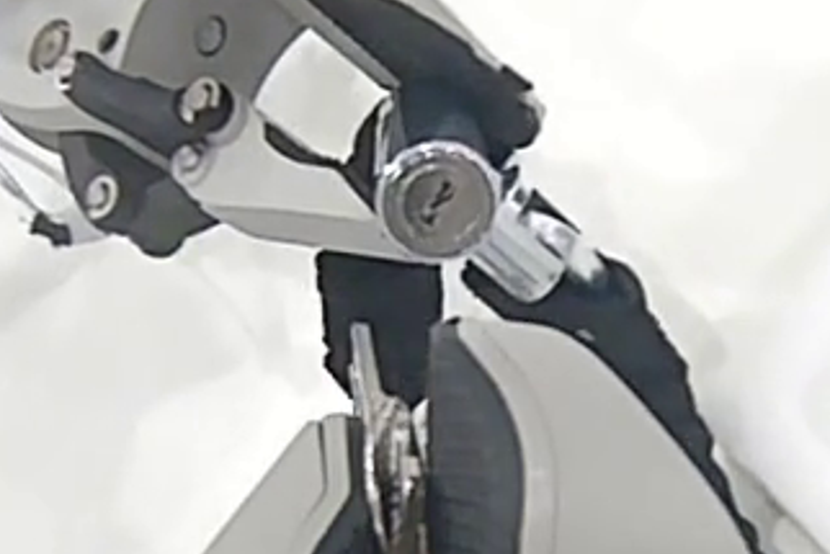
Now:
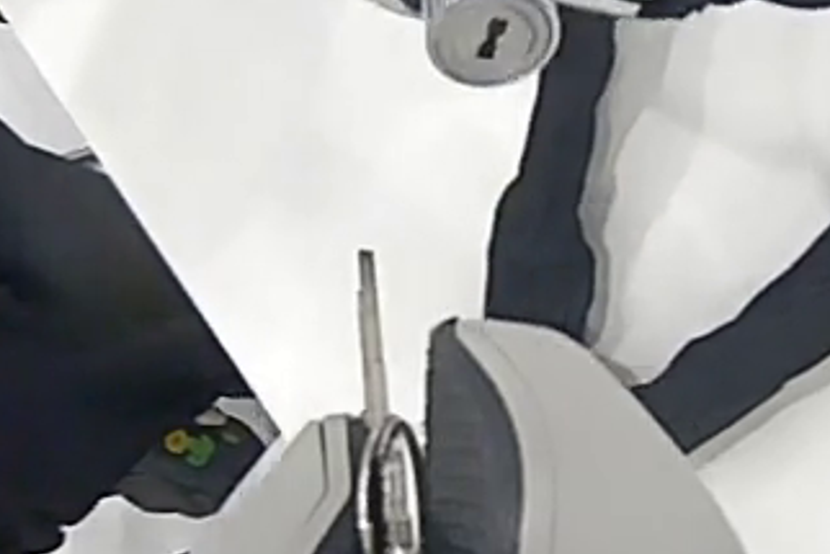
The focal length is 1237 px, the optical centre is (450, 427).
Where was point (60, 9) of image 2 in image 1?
out of view
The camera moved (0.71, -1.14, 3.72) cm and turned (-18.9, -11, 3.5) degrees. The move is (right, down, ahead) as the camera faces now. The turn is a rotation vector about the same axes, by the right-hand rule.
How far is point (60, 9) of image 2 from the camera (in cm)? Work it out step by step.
Match in image 1: out of view, so can't triangulate
Depth by eye: about 48.0 cm
